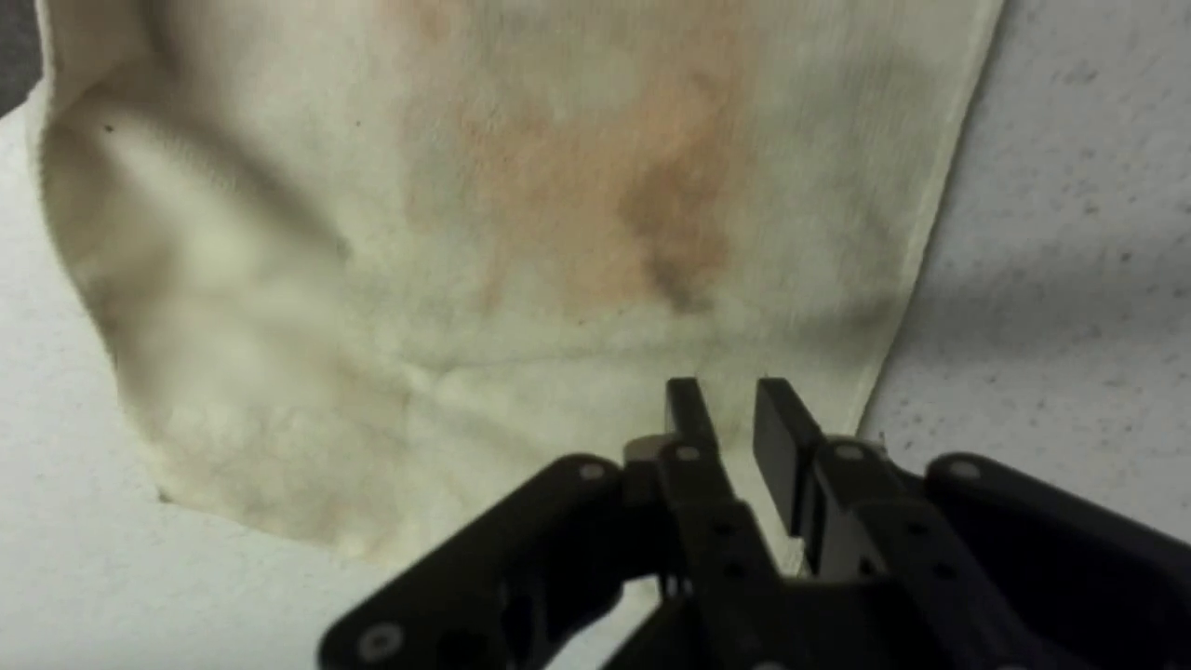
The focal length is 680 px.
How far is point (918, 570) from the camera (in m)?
0.089
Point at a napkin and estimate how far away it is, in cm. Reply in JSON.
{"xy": [559, 214], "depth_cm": 21.4}
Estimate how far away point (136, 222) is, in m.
0.254
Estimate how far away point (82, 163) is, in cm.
23.1
